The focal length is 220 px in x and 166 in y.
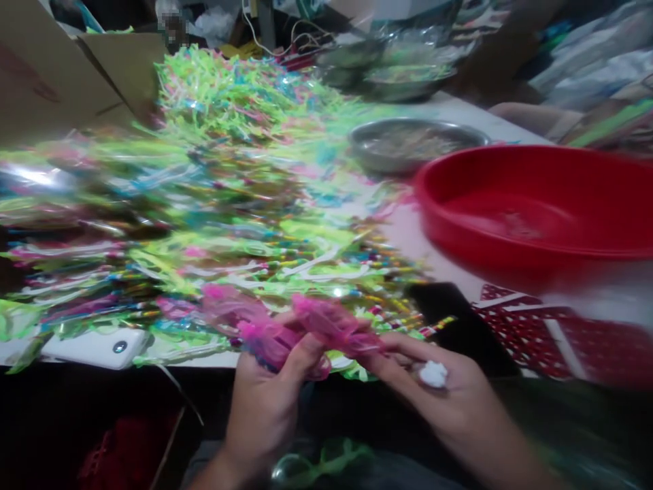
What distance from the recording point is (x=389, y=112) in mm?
1030

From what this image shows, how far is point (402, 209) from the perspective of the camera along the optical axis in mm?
580

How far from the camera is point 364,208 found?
0.563 m

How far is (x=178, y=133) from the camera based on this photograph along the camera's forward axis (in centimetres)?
65.5

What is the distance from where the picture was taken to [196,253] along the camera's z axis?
272 mm

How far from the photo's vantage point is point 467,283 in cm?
44.4

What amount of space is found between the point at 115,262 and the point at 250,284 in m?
0.214

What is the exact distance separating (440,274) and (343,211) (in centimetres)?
26.1

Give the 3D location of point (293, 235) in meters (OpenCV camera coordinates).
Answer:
(-0.053, -0.019, 0.340)

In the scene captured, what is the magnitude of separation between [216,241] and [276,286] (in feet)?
0.403

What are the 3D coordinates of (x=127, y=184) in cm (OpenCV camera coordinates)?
(-27.9, -11.5, 24.8)

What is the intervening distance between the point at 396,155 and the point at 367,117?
46.1 cm

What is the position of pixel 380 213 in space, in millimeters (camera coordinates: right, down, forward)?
(122, -101, 563)

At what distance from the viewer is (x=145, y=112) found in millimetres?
630

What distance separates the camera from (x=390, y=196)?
59.7cm

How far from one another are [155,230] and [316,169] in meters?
0.542

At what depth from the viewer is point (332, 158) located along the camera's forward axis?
0.736 metres

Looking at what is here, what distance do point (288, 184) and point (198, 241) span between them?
333mm
